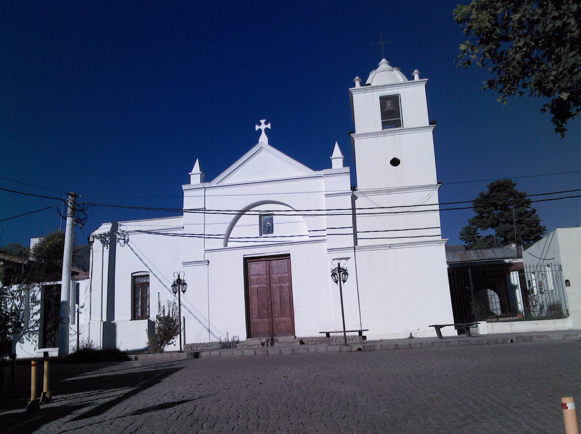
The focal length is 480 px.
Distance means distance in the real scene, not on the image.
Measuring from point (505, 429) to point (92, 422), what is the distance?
5462mm

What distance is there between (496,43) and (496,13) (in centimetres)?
52

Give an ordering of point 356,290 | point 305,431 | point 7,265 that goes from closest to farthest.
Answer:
point 305,431, point 7,265, point 356,290

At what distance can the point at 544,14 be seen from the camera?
7441 millimetres

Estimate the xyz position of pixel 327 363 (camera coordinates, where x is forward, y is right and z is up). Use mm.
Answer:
(11406, 891, -3508)

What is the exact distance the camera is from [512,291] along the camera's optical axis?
25.7 metres

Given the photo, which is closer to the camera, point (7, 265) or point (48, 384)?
point (48, 384)

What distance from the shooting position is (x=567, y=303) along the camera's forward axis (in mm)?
17125

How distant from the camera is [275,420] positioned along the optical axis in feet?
20.9

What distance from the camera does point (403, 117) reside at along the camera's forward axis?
20.0m

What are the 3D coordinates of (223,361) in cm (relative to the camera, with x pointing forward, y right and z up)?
(1340, -188, -406)

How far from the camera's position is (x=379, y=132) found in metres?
19.8

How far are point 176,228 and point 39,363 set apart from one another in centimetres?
712

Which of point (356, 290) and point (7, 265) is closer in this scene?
point (7, 265)

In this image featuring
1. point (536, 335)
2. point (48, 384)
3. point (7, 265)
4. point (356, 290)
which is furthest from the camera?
point (356, 290)

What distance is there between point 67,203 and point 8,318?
31.4 ft

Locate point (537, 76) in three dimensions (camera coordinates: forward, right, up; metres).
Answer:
(7.87, 4.07, 2.31)

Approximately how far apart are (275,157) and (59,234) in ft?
68.3

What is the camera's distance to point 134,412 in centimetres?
724

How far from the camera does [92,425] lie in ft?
21.7

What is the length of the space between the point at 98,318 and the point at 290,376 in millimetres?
12091

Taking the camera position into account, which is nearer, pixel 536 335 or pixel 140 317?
pixel 536 335

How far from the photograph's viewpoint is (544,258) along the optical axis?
19.3m
